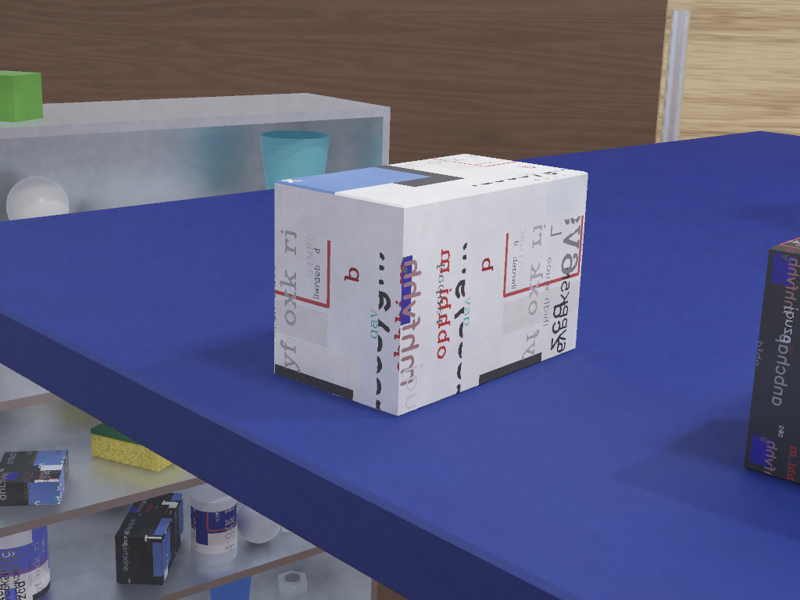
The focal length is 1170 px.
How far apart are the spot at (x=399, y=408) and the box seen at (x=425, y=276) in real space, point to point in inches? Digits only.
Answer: 2.0
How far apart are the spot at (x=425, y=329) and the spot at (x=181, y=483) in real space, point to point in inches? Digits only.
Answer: 38.1
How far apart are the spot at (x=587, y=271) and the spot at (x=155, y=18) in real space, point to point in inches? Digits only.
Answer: 96.1
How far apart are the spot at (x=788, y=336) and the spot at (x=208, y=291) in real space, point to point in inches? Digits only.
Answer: 12.4
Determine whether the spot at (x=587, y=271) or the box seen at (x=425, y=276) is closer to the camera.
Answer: box seen at (x=425, y=276)
